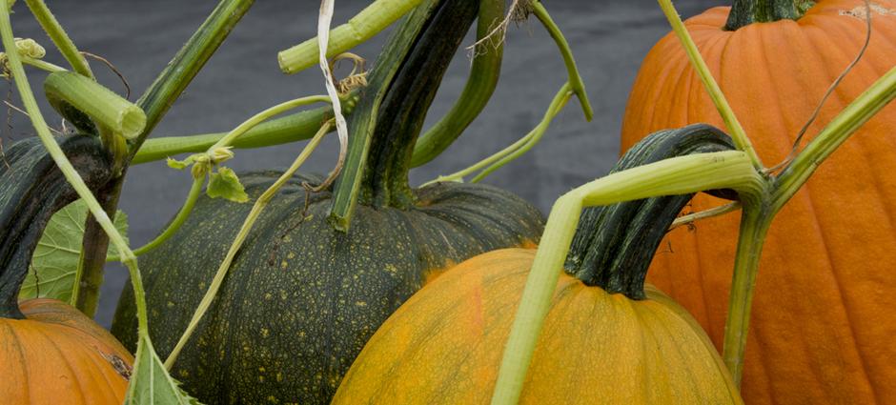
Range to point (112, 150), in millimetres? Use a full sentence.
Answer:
The camera is separated from point (112, 150) by 1162 millimetres.
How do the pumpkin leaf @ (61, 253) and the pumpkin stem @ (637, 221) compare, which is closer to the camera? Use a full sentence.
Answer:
Checking the pumpkin leaf @ (61, 253) against the pumpkin stem @ (637, 221), the one with less depth is the pumpkin stem.
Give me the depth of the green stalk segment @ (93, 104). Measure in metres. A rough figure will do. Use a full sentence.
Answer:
The range from the camera to the green stalk segment @ (93, 104) is 1.08 metres.
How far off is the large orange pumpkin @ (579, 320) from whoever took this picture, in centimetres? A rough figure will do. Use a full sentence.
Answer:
The estimated depth of the large orange pumpkin @ (579, 320) from the camera is 105 centimetres.
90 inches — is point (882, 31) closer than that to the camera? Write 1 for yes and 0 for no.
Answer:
1
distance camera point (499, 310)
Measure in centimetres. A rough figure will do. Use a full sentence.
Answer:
Relative to the camera, point (499, 310) sits at a depth of 107 centimetres.
